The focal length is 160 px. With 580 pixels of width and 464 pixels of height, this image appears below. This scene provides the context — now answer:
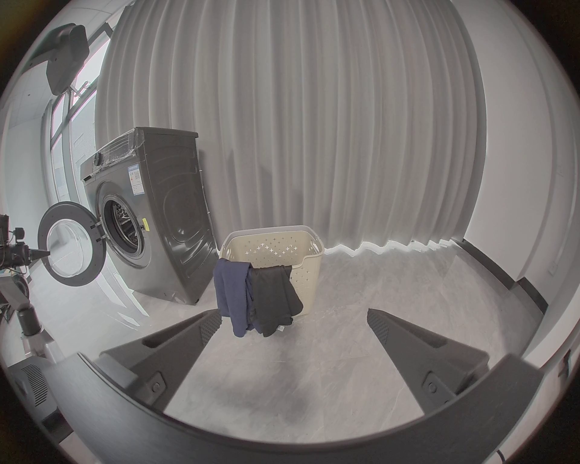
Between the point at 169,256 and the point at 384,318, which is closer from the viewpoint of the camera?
the point at 384,318

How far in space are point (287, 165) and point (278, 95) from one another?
42.0 cm

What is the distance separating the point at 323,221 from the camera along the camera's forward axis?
106.6 cm

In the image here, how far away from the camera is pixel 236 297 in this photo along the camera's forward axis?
490 millimetres

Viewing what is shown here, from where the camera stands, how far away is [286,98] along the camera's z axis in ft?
2.42

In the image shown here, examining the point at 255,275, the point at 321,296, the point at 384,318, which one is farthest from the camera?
the point at 321,296

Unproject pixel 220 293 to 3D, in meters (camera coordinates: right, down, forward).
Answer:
(-0.258, 0.228, 0.523)

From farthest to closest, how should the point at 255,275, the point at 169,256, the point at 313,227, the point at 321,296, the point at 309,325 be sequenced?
the point at 313,227 → the point at 321,296 → the point at 309,325 → the point at 169,256 → the point at 255,275

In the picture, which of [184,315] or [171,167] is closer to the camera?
[171,167]

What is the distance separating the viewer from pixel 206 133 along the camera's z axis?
80.0 centimetres

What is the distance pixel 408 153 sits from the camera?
0.81m

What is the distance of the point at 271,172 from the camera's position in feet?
2.98

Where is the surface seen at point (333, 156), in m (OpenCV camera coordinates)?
(0.259, -0.450, 0.870)

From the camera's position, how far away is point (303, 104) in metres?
0.71

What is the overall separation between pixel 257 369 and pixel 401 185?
50.38 inches

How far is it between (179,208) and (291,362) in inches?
31.48

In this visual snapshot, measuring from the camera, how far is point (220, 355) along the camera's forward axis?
49.9 cm

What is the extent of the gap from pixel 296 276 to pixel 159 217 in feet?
1.90

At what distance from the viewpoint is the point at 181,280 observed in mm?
621

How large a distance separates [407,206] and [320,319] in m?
1.02

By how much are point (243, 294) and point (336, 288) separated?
0.55 m

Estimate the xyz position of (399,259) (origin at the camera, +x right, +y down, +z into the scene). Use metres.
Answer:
(0.828, 0.209, 1.037)

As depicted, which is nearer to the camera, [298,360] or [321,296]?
[298,360]
